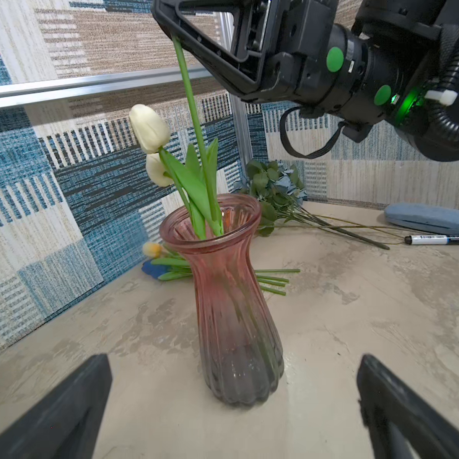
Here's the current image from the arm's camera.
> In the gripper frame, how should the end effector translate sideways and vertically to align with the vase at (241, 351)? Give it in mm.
right 13 mm / down 147 mm
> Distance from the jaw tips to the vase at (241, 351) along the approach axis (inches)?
4.8 in
